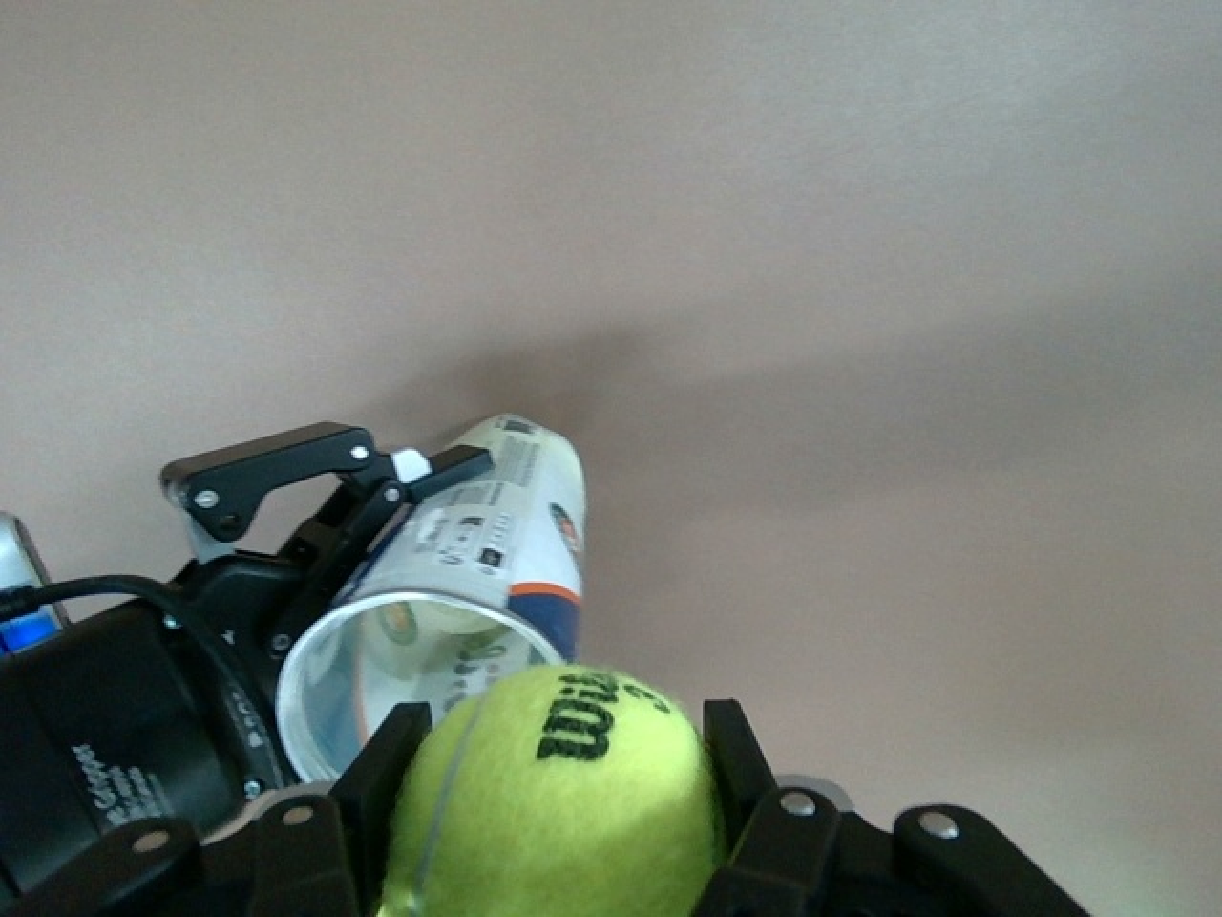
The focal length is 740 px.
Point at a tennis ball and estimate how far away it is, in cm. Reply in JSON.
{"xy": [558, 797], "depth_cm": 11.2}
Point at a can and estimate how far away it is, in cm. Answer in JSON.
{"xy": [464, 600], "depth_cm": 20.7}
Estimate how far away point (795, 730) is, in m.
0.458
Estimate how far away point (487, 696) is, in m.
0.131
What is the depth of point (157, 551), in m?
0.444
